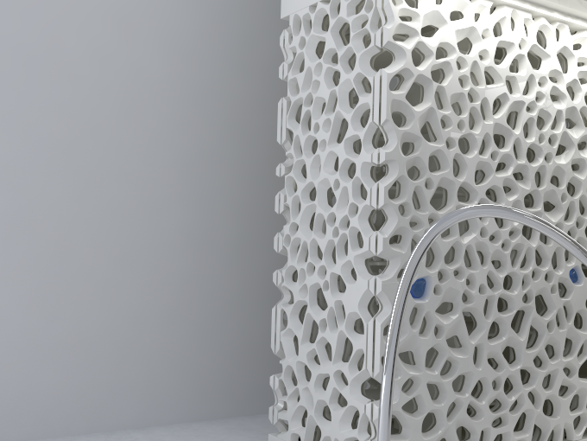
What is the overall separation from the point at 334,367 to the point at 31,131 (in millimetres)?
2794

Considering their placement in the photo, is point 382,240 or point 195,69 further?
point 195,69

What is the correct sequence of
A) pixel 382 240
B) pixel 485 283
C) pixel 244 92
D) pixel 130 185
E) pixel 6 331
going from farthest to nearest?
1. pixel 244 92
2. pixel 130 185
3. pixel 6 331
4. pixel 485 283
5. pixel 382 240

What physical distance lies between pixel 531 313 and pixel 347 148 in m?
1.74

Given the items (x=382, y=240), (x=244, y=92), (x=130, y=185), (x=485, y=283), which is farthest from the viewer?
(x=244, y=92)

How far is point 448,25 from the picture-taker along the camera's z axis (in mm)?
4824

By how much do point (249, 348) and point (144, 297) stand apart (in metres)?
1.05

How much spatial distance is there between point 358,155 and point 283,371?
1643 mm

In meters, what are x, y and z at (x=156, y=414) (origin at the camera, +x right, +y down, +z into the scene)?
(-1.09, 1.55, 6.14)

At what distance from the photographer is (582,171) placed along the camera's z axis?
556cm

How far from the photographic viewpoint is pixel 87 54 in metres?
5.91

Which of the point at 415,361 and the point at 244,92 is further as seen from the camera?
the point at 244,92

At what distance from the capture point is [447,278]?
4.80m

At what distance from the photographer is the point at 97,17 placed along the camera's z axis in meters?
5.96

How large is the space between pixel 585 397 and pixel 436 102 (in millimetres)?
2475

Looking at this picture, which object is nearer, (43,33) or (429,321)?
(429,321)

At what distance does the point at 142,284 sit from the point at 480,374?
8.95ft

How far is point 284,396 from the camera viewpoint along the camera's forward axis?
17.8 feet

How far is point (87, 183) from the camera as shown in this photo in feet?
19.3

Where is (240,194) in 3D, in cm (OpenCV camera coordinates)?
(-45, -22, 658)

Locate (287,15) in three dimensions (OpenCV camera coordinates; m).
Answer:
(-0.04, -1.47, 5.55)

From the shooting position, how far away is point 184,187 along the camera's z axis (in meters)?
6.31
